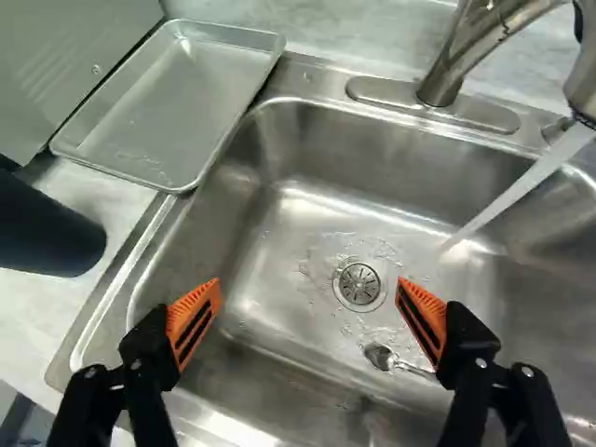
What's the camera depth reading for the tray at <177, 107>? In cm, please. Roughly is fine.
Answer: roughly 33 centimeters
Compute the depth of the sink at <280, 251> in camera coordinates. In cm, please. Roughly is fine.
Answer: roughly 46 centimeters
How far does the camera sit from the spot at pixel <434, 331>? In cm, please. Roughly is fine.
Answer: roughly 12 centimeters
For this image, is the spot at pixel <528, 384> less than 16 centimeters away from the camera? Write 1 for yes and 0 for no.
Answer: 1
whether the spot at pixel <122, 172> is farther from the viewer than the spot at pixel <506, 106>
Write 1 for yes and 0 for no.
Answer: 0
